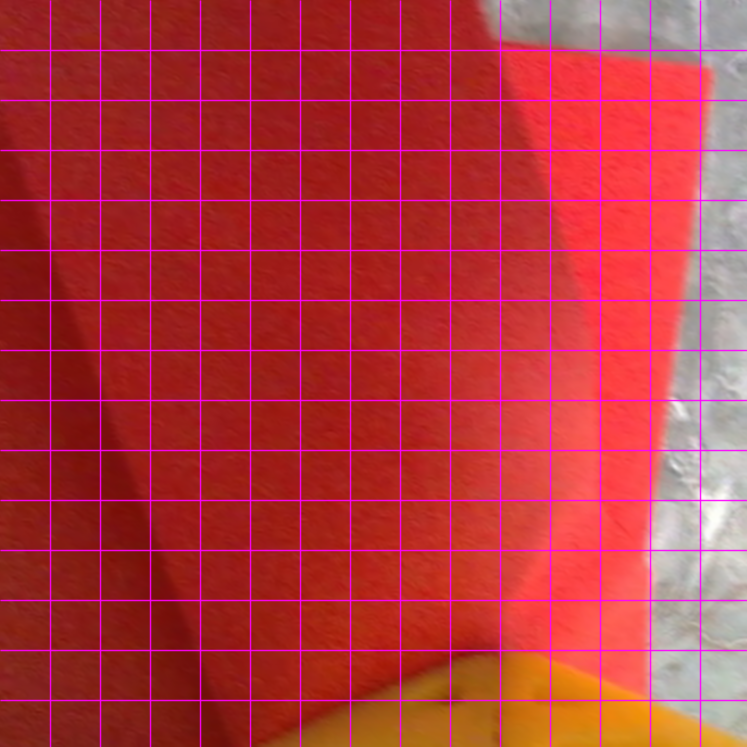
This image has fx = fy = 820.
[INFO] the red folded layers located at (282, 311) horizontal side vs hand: left
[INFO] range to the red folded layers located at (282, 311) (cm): 6
